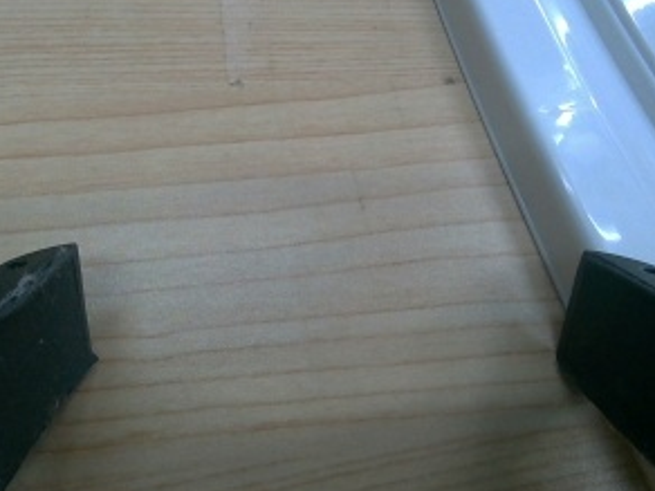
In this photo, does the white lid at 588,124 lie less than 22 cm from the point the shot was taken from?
Yes.
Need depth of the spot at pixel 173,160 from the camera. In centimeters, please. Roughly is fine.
12 cm.
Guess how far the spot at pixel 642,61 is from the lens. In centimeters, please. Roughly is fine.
14 cm.
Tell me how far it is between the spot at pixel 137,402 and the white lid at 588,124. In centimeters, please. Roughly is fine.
12 cm.
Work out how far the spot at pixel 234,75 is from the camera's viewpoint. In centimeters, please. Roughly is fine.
13 cm.
